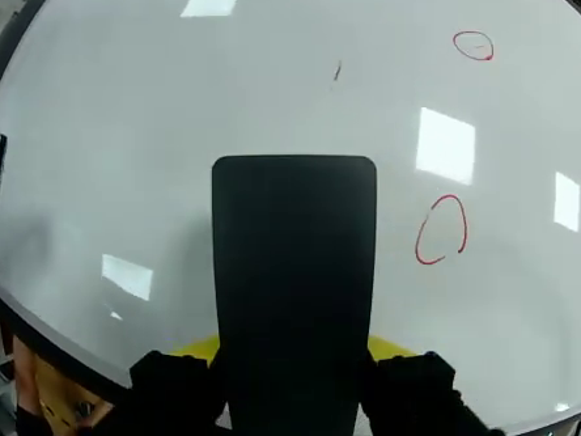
Operator: Please estimate how far the point near (295, 292) lies from pixel (398, 229). No need to be exact. Answer in a sentence.
Robot: I'd say 9 cm.
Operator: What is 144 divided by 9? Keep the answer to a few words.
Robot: It is 16
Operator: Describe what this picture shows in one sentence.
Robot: A gripper at the bottom of the view is at a dark rectangular object over a glossy white surface with a few hand-drawn marks and bright reflections.
Operator: The point near (295, 292): less than 3 cm from camera?
Robot: no
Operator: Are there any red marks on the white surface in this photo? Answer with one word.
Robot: Yes
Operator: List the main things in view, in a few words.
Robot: Dark rectangular object, gripper, white surface, drawn marks
Operator: Pixel (338, 130) vs pixel (314, 334): how much deeper into the scene is the first? No need to be exact. Answer in a sentence.
Robot: It's 7 cm farther away.
Operator: What's the distance to pixel (109, 221) from the camera position? No need to be exact. Tell me briefly.
Robot: Around 16 cm.
